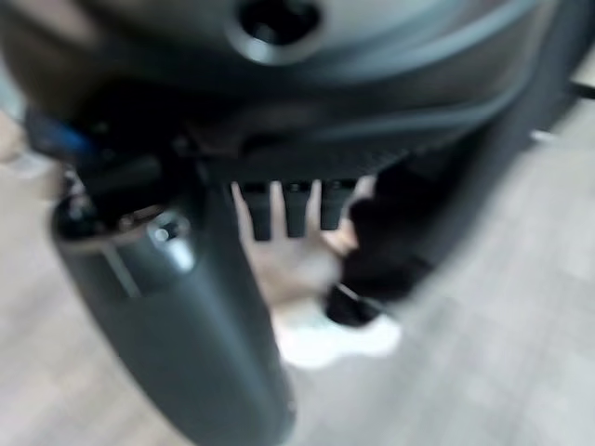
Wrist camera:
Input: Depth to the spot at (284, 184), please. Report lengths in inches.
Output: 3.9 inches
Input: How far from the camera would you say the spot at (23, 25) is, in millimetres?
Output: 45 millimetres
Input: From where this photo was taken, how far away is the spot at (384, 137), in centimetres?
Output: 5.6 centimetres
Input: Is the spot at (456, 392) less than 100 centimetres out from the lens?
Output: yes
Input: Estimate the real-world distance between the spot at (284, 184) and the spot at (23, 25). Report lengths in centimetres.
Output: 7.0 centimetres
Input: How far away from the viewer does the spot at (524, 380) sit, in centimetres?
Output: 56.0 centimetres
